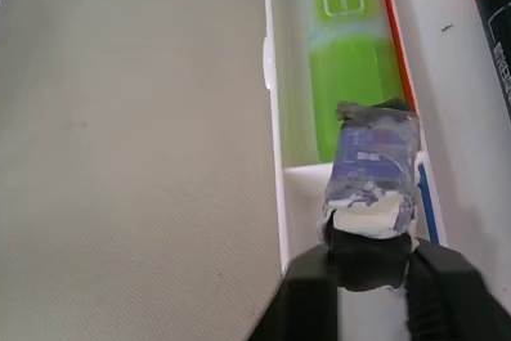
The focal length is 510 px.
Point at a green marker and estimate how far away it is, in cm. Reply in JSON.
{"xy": [353, 57], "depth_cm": 14.7}
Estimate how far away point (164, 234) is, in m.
0.149
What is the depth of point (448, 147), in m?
0.150
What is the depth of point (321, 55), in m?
0.151
